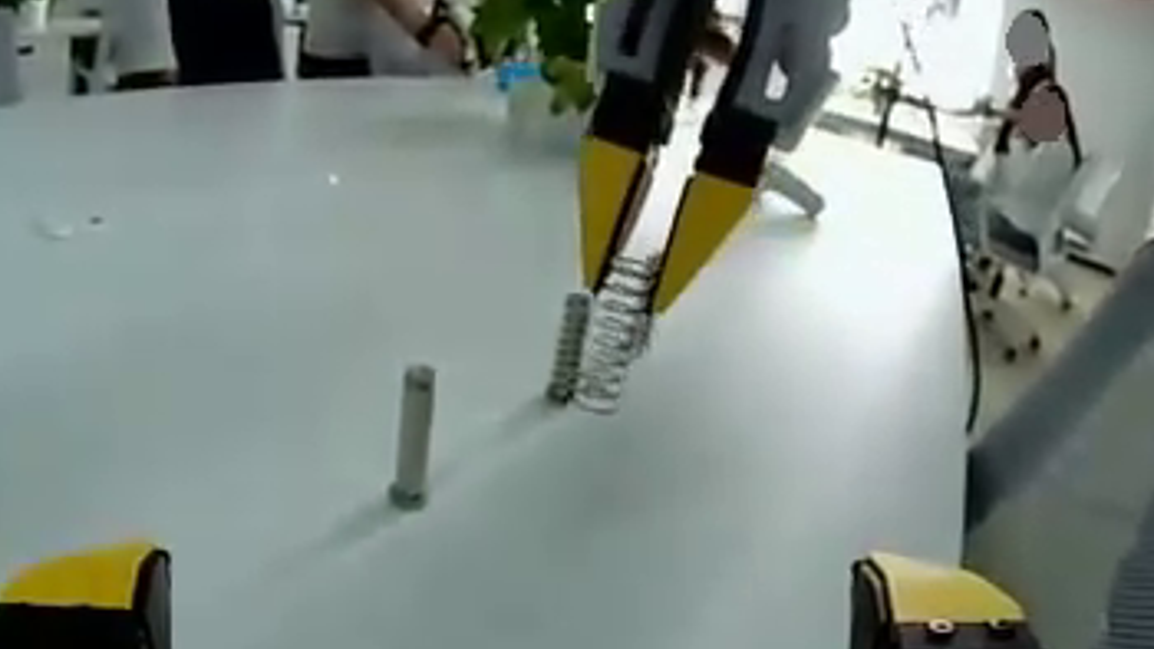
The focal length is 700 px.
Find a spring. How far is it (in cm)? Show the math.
Location: (618, 331)
Opposite edges: (603, 409), (633, 257)
Size in pixels = √((633 − 603)² + (409 − 257)²) = 155 px
Real size ≈ 5.2 cm
Distance = focal length × real size ÷ size in pixels = 700 × 5.2 ÷ 155 = 23.5 cm
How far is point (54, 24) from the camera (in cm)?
246.0
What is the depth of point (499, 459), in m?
0.29
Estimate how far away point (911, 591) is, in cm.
8.6
